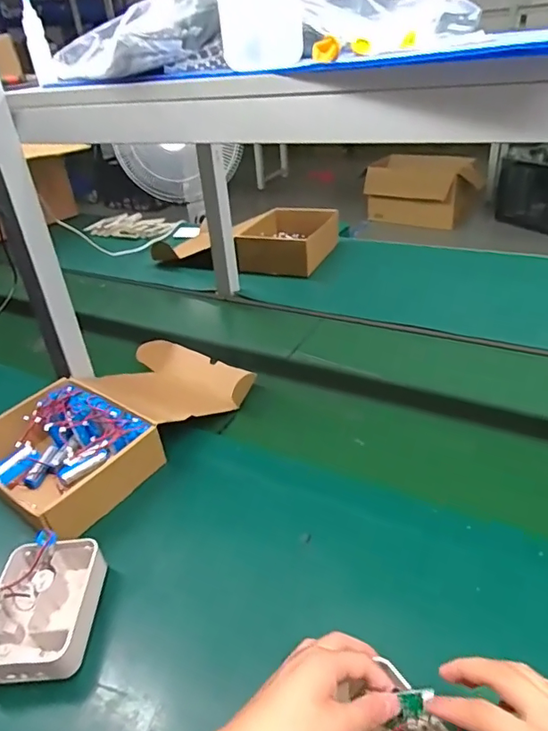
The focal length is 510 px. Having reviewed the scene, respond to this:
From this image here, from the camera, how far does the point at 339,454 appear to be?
705 mm

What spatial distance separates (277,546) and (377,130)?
0.72 meters

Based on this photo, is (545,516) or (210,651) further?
(545,516)

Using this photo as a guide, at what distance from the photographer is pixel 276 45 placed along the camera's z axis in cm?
47.9

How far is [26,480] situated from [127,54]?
52.4cm

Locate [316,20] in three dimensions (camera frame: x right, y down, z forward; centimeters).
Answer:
(4.7, -38.2, 55.5)

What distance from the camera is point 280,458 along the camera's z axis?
703 mm

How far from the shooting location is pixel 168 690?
0.47 metres

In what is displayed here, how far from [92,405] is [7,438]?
12.5 centimetres

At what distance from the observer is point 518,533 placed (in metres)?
0.56

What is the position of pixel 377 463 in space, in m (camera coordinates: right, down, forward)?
(0.139, 0.132, 0.684)

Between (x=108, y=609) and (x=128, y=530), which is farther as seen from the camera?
(x=128, y=530)

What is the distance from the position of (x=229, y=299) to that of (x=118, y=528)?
0.63m

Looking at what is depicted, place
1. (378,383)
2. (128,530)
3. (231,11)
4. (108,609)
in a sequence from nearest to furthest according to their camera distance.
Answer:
(231,11) → (108,609) → (128,530) → (378,383)

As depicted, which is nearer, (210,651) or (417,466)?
(210,651)

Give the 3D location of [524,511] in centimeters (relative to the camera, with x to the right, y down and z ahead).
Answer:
(28.9, 16.9, 59.0)

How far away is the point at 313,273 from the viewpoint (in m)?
1.19

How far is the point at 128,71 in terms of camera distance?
50.3 centimetres

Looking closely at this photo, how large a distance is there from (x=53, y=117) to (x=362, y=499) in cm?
65.2

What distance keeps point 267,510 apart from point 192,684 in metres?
0.20

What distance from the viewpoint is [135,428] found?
0.66 metres

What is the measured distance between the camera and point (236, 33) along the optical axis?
0.47m

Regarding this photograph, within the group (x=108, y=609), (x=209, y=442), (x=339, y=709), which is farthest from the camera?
(x=209, y=442)
